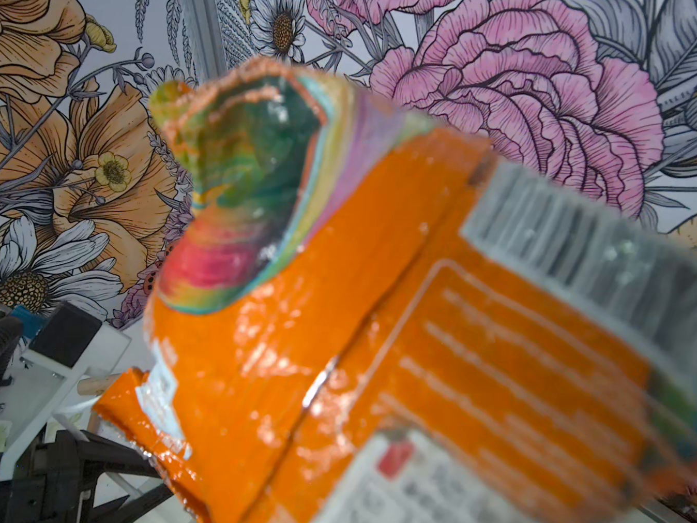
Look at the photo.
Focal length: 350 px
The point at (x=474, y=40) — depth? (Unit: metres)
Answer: 0.40
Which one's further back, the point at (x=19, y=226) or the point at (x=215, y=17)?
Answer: point at (x=215, y=17)
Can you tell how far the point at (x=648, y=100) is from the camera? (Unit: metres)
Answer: 0.34
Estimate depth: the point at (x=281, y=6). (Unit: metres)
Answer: 0.52
